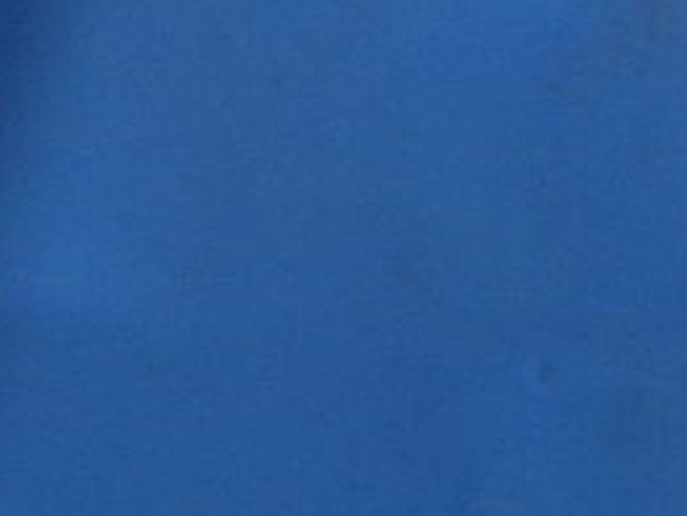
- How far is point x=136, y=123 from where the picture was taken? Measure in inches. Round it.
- 9 inches.
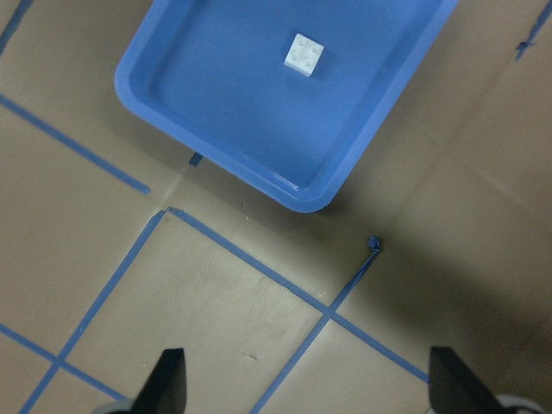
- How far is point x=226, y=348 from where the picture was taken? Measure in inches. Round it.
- 20 inches.
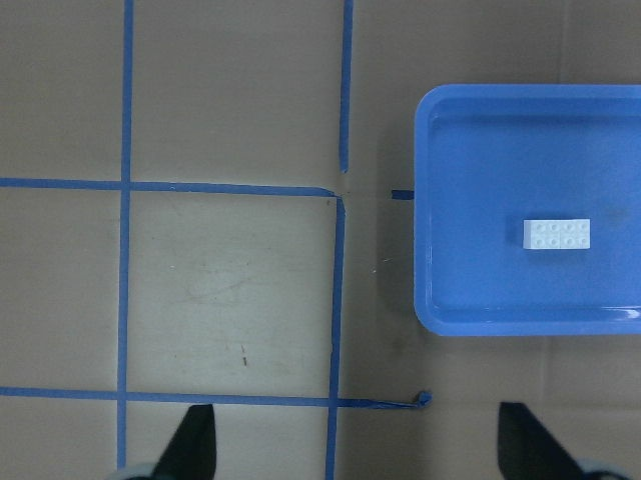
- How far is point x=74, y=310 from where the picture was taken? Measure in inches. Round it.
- 21 inches.
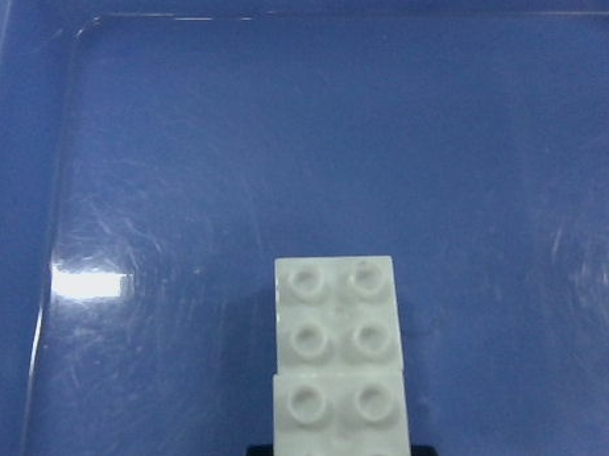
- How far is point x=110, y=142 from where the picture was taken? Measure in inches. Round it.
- 8 inches.
